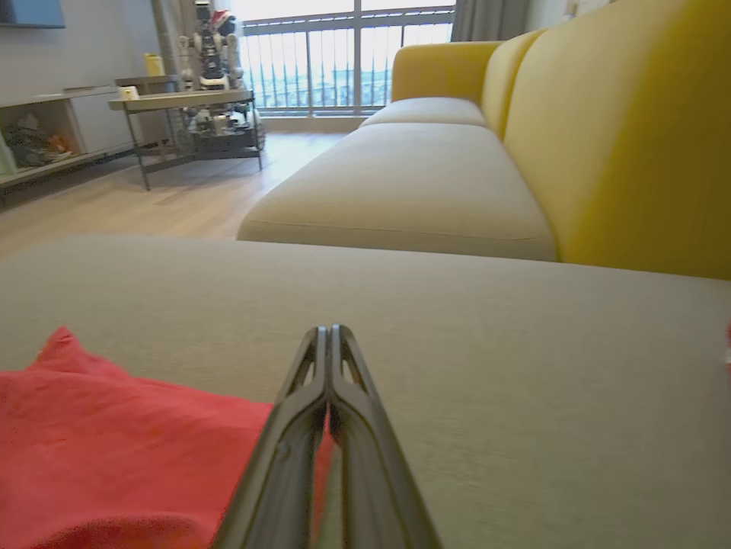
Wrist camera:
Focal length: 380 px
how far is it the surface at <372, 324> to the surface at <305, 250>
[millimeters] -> Around 183 millimeters
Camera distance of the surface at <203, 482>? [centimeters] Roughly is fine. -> Around 16 centimeters
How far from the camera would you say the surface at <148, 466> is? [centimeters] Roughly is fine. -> Around 16 centimeters
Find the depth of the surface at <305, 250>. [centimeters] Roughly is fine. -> Around 46 centimeters
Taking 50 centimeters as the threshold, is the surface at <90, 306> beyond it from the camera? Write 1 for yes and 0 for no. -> 0
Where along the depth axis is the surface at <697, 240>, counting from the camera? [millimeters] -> Around 522 millimeters
